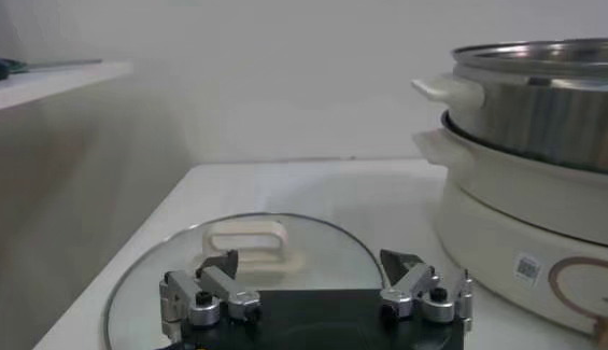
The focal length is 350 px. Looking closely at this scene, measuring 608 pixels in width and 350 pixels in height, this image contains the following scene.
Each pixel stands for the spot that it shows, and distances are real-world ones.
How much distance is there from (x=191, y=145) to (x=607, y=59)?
25.46 inches

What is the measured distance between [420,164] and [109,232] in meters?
0.673

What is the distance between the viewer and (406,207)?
1.706 feet

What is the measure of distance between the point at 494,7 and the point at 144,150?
0.684 meters

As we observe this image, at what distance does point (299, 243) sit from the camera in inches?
16.97

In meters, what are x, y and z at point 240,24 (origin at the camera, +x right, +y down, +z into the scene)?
(-0.111, -0.262, 0.608)

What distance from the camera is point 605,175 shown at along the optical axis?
24.3 cm

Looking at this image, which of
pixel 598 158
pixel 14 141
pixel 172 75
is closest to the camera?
pixel 598 158

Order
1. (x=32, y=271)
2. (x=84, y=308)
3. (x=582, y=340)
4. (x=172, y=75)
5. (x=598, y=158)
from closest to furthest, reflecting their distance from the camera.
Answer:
(x=598, y=158), (x=582, y=340), (x=84, y=308), (x=172, y=75), (x=32, y=271)

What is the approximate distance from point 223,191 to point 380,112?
321 millimetres

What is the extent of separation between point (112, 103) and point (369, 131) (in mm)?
496

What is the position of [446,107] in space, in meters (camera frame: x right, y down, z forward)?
(0.259, -0.124, 0.653)

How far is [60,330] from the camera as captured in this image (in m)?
0.324

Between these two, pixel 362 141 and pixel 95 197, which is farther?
pixel 95 197

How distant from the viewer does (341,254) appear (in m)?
0.411

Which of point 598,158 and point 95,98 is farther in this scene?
point 95,98

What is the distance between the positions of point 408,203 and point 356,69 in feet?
0.851

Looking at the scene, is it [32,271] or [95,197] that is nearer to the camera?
[95,197]

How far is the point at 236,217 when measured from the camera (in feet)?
1.658

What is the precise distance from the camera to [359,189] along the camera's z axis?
578mm

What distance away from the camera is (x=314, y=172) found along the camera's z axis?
64.5 centimetres

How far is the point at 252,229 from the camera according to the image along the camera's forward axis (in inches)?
13.68

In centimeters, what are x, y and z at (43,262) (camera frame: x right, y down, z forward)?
(-61.0, 20.4, 79.9)
